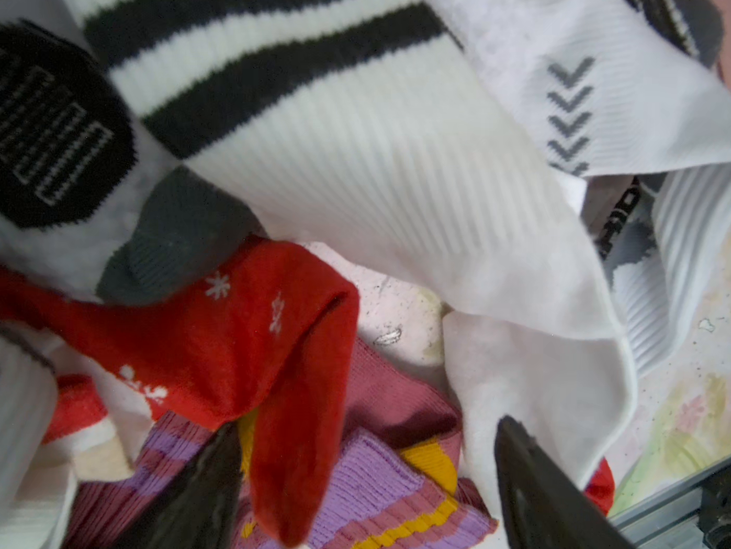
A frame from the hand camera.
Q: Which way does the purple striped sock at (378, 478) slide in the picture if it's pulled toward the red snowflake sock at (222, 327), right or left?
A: Left.
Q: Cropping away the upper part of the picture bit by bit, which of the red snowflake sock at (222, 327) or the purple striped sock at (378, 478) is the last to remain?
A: The purple striped sock.
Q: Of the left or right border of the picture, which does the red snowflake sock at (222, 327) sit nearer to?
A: Left.
